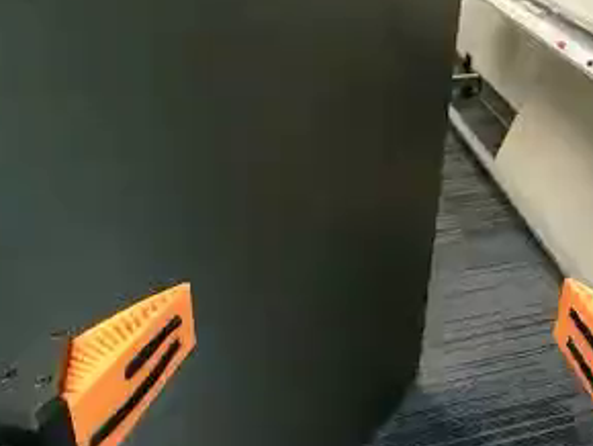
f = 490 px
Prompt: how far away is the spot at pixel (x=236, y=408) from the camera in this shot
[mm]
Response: 668 mm

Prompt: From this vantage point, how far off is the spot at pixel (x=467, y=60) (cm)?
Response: 230.0 cm

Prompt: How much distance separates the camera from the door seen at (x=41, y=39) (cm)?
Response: 32.5 cm

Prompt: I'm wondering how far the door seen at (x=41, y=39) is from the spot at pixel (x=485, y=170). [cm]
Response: 170.4 cm

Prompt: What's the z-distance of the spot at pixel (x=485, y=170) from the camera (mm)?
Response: 1779 mm

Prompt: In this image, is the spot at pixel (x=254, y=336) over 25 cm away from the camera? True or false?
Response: True

